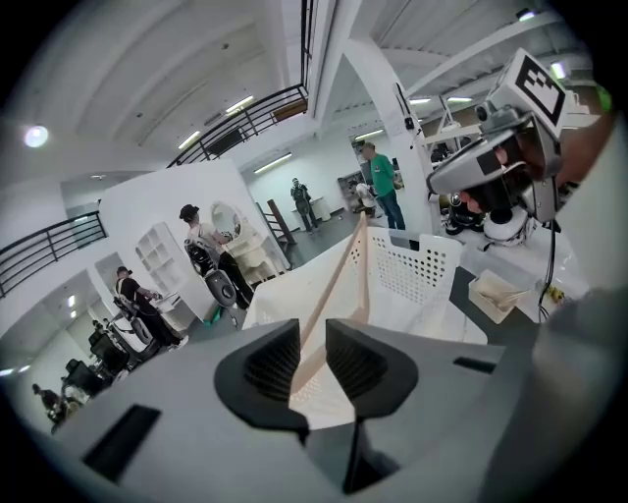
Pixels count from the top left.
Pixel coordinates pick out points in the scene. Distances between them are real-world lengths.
* **distance between pixel (221, 312) and pixel (203, 338):** 1.8 feet
* **pixel (222, 194) depth value:** 6.3 feet
* **true distance pixel (237, 279) to pixel (292, 159):** 12.8 feet
